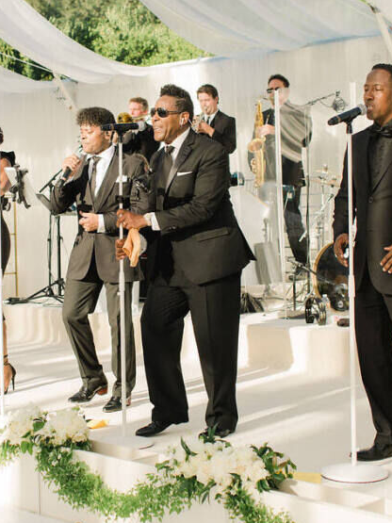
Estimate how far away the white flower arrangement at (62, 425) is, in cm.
406.6
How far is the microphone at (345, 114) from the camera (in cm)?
380.1
